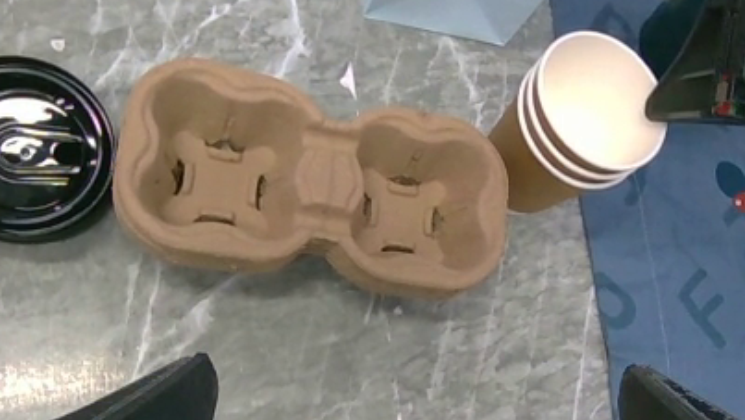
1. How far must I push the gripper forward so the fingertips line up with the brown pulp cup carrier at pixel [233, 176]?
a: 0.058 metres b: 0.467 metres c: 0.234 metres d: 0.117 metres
c
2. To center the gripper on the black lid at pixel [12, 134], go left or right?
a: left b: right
a
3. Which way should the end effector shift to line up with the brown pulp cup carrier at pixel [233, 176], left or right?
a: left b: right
a
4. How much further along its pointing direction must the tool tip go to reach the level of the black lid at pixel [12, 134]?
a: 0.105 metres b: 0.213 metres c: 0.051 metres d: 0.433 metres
b
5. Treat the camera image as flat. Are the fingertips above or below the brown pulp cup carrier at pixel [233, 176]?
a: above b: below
b
